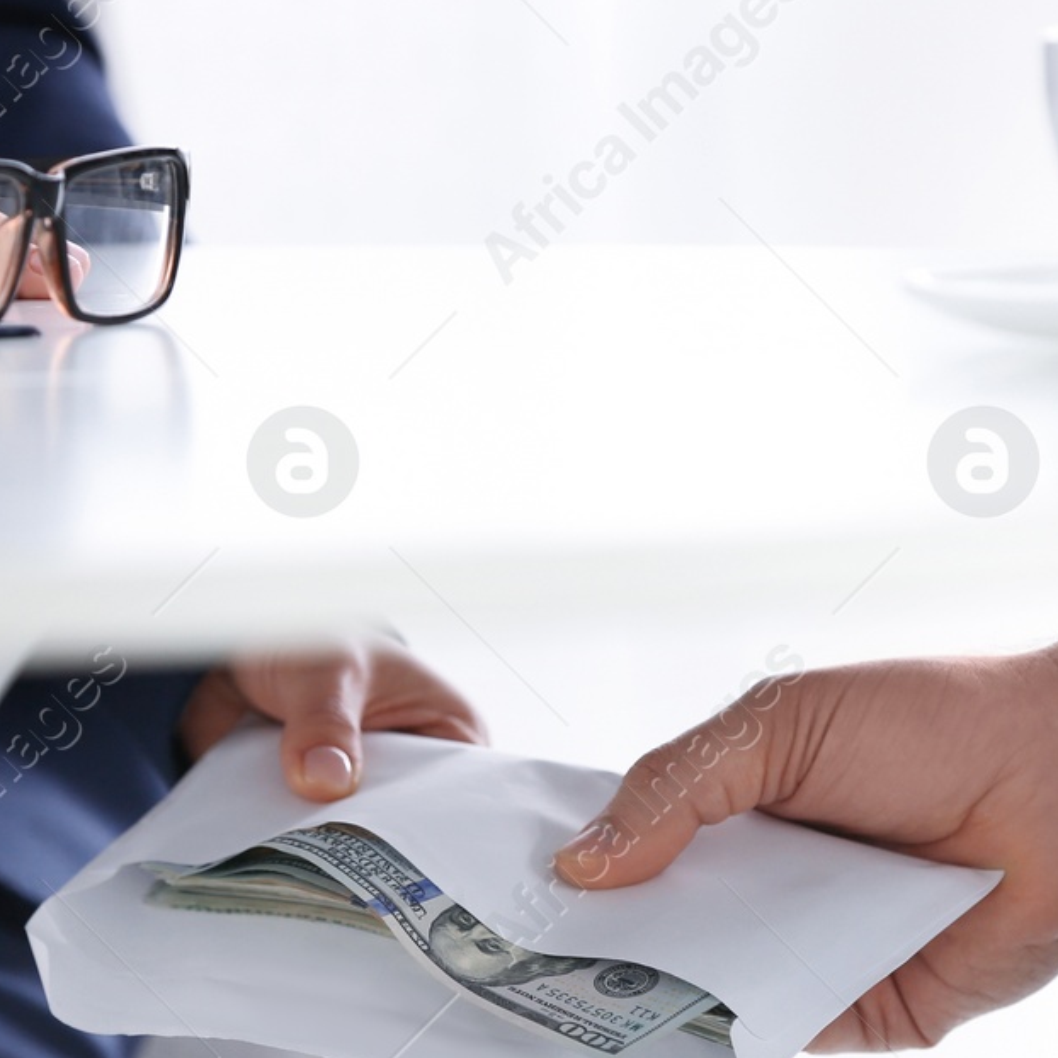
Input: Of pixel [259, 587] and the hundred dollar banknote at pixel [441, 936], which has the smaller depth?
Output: Closer: pixel [259, 587]
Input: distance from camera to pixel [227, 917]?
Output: Pixel [227, 917] sits about 0.780 m away.
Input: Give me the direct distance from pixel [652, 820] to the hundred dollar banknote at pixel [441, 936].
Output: Straight line: 0.062 m.
